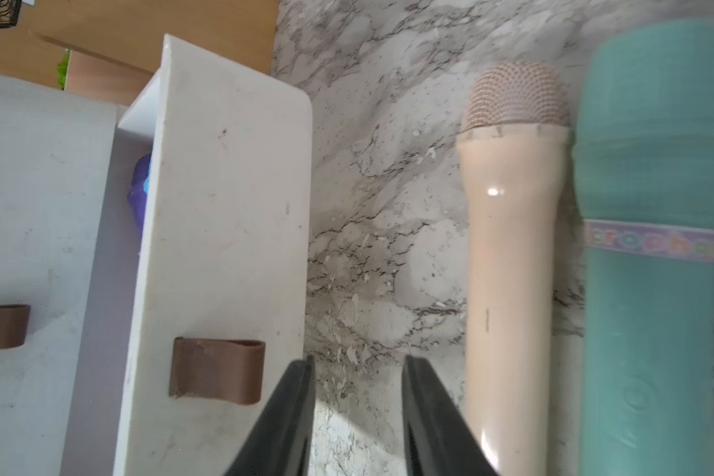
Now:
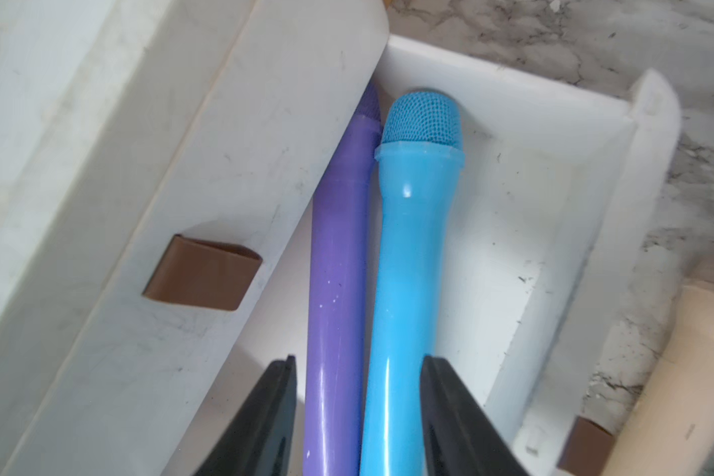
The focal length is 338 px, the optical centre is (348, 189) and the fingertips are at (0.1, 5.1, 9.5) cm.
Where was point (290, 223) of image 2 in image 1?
[79, 279]
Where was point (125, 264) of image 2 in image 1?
out of view
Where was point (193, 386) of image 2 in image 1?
[41, 420]
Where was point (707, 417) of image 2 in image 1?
[501, 291]
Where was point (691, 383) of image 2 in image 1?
[481, 261]
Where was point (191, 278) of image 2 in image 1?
out of view
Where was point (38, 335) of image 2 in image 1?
out of view
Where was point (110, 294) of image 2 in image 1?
out of view
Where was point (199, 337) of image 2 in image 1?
[19, 379]
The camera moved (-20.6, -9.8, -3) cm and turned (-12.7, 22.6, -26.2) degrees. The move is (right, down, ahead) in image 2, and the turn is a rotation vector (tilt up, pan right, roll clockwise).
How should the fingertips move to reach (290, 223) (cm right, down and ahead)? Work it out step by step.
In image 1: (79, 279)
Lens distortion: small
Without the rotation = (79, 279) rotated by (12.7, -22.6, 26.2) degrees = (-270, -17)
Parallax in x = -270 - 290 = -560 px
Pixels from centre = -270 - 348 = -618 px
Depth = (focal length · move right - pixels from centre · move ahead) / parallax = (338 · (-20.6) - (-618) · (-3)) / (-560) = (-6962.8 - 1854) / (-560) = -8816.8 / (-560) = 15.7 cm
Right of the camera = (x - centre x) · depth / focal length = (290 - 348) · 15.7 / 338 = -2.7 cm
Down from the camera = (y - centre y) · depth / focal length = (223 - 189) · 15.7 / 338 = 1.6 cm
From the fingertips = (right, down, depth) - fingertips = (-2.7, 1.6, 15.7) - (0.1, 5.1, 9.5) = (-2.8, -3.5, 6.2) cm
Is that point where the fingertips would close? no
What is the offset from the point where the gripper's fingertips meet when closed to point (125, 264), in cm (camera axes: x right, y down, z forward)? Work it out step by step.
In image 1: out of view, so can't triangulate
Depth by eye ≈ 9.7 cm
Right of the camera = (x - centre x) · depth / focal length = (125 - 348) · 9.7 / 338 = -6.4 cm
Down from the camera = (y - centre y) · depth / focal length = (264 - 189) · 9.7 / 338 = 2.2 cm
From the fingertips = (right, down, depth) - fingertips = (-6.4, 2.2, 9.7) - (0.1, 5.1, 9.5) = (-6.5, -2.9, 0.2) cm
Is that point where the fingertips would close? no
